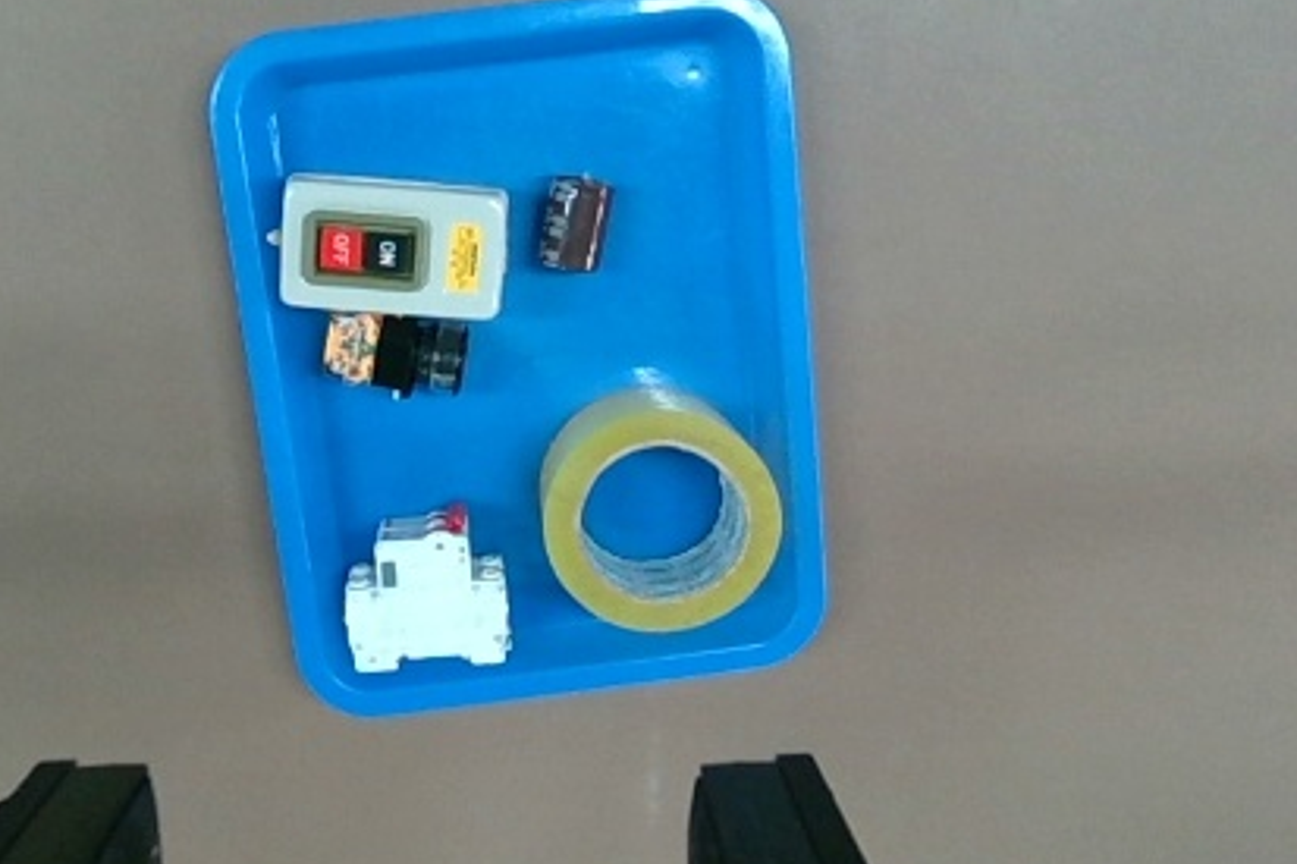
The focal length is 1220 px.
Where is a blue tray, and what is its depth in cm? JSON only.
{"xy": [657, 92], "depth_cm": 58.1}
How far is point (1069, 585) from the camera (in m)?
0.641
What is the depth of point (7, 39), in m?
0.565
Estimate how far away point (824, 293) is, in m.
0.605
